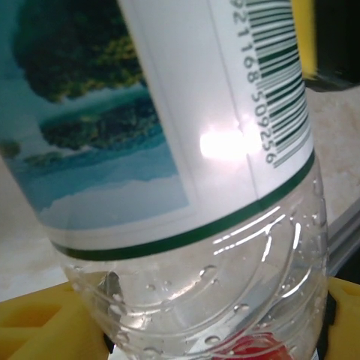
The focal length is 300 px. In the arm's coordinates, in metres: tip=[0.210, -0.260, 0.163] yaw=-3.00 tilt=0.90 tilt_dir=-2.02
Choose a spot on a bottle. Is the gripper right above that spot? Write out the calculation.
Bottle: at (203, 187)
Going straight down, the gripper lands at: (215, 290)
Error right in the picture ≈ -0.030 m
Error up in the picture ≈ 0.021 m
Picture right, in the arm's axes = (cos(yaw), sin(yaw)) = (cos(-3.00), sin(-3.00)) = (-0.990, -0.141)
Picture up, in the arm's axes = (-sin(yaw), cos(yaw)) = (0.141, -0.990)
Move = error right * picture right + error up * picture up = -0.030 * (-0.990, -0.141) + 0.021 * (0.141, -0.990) = (0.033, -0.017) m
Goal = tip + move = (0.210, -0.260) + (0.033, -0.017) = (0.243, -0.277) m
Length of the move = sqrt(0.033^2 + (-0.017)^2) = 0.037 m
Lined up (within 0.02 m)? 0.037 >= 0.02, so no
